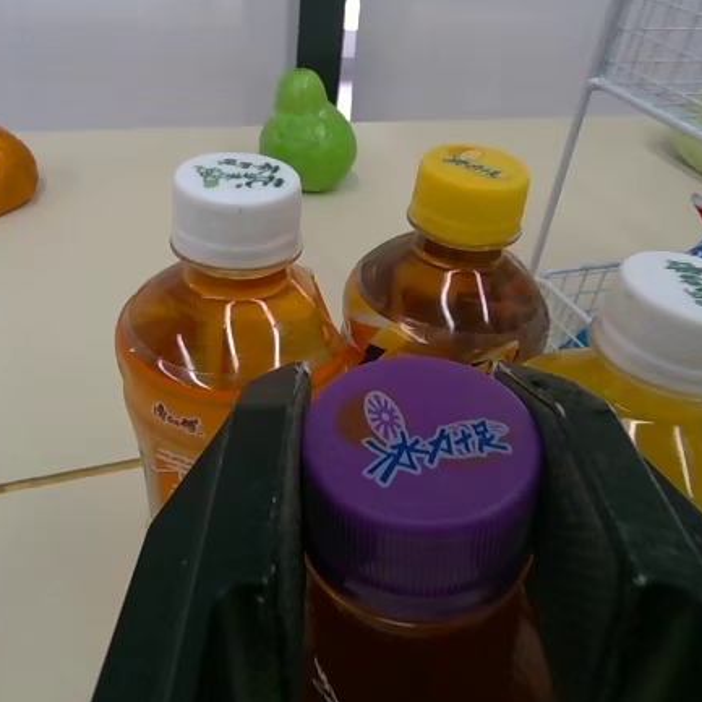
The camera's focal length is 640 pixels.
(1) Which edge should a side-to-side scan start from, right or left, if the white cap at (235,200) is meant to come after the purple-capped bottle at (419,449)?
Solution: right
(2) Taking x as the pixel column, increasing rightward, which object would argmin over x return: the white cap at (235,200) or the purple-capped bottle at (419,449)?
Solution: the white cap
